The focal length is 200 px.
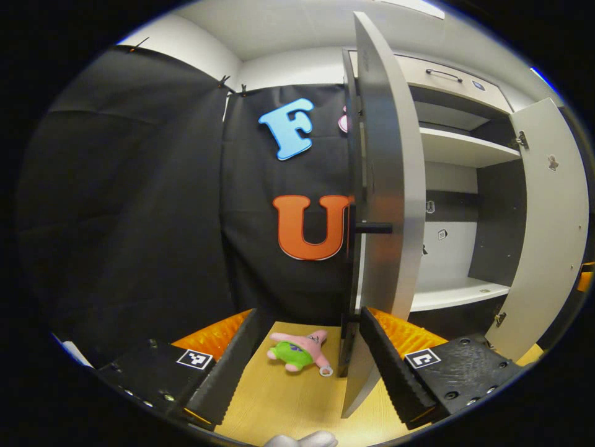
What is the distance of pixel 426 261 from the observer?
1.745 feet

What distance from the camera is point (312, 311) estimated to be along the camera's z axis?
0.787 meters

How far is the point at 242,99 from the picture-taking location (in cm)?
75.6

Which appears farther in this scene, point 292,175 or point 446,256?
point 292,175

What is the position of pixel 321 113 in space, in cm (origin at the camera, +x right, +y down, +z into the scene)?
(9.1, -51.6, 70.4)

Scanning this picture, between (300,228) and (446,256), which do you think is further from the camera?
(300,228)

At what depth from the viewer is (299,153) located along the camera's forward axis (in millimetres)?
735

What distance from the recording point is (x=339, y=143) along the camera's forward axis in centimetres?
70.2

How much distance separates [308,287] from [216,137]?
827 mm

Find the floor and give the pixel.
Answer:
[290, 403]

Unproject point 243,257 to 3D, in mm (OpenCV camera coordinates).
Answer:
(-233, 164, 812)

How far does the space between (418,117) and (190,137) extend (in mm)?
791

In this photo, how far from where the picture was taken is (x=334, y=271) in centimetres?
74.9

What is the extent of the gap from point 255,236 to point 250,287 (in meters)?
0.267

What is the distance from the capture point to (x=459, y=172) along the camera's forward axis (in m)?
0.475

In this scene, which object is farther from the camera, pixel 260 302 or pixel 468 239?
pixel 260 302

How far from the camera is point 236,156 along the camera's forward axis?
77.9cm

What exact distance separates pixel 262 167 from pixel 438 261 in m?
0.767

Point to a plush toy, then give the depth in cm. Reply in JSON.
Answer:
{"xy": [299, 351], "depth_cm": 44.5}
